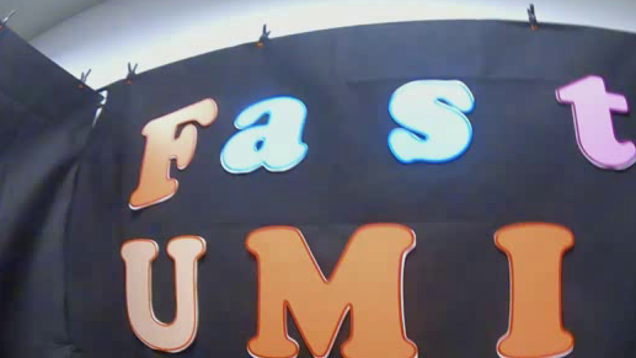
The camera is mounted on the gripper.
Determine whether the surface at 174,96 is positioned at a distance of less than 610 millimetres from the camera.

no

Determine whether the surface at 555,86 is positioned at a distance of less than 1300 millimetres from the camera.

yes

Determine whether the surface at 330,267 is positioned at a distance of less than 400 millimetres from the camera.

no

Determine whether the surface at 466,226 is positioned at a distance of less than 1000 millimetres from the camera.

yes

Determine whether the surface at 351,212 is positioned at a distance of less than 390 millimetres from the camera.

no

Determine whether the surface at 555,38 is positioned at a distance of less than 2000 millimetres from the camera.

yes

